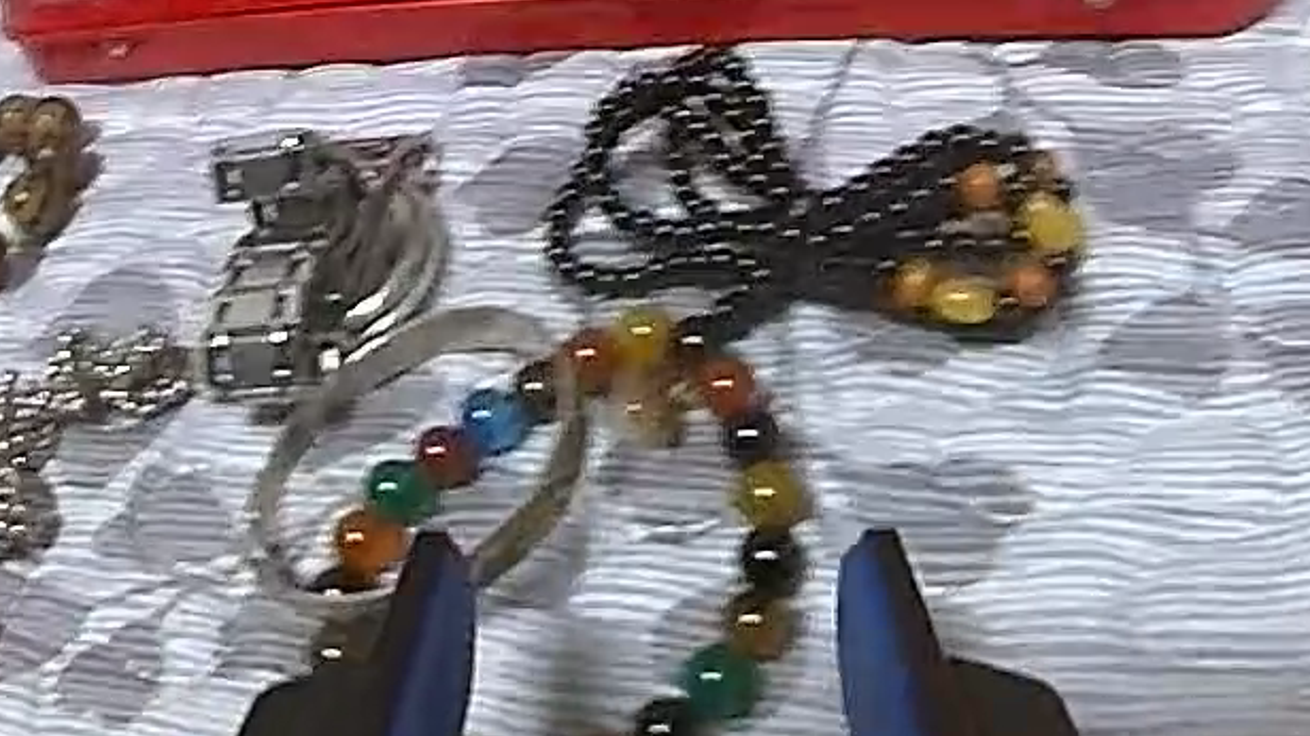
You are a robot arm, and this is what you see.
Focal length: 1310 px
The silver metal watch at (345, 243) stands 0.024 metres high.
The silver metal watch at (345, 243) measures 0.031 metres across.
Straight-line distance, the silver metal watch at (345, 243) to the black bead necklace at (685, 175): 0.050 metres.
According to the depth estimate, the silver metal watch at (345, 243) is 0.184 metres from the camera.
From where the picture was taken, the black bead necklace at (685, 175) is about 0.192 metres away.
